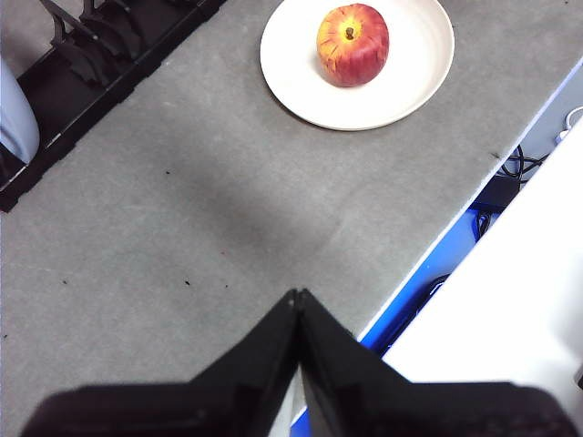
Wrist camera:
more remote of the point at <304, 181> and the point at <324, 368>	The point at <304, 181>.
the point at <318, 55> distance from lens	46 cm.
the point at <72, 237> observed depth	43 cm.
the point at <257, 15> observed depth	49 cm.
